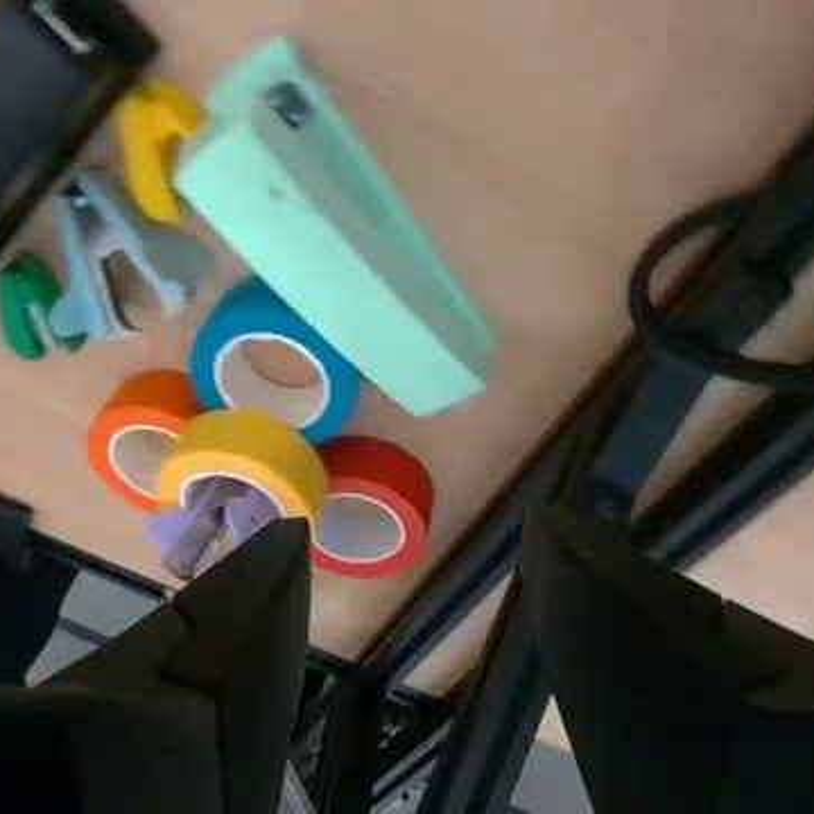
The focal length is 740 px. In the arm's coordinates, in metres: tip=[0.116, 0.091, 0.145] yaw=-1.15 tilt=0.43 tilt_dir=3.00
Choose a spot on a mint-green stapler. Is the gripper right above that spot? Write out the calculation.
Mint-green stapler: at (283, 179)
Going straight down, the gripper lands at: (498, 157)
Error right in the picture: about -0.049 m
Error up in the picture: about 0.010 m, after correcting for the viewing angle (in raw pixels, the point is below the landing spot)
Picture right, in the arm's axes = (cos(yaw), sin(yaw)) = (cos(-1.15), sin(-1.15)) = (0.408, -0.913)
Picture up, in the arm's axes = (-sin(yaw), cos(yaw)) = (0.913, 0.408)
Move = error right * picture right + error up * picture up = -0.049 * (0.408, -0.913) + 0.010 * (0.913, 0.408) = (-0.011, 0.049) m
New position = tip + move = (0.116, 0.091) + (-0.011, 0.049) = (0.105, 0.140) m
Length of the move = sqrt((-0.011)^2 + 0.049^2) = 0.050 m
Lined up (within 0.02 m)? 0.050 >= 0.02, so no
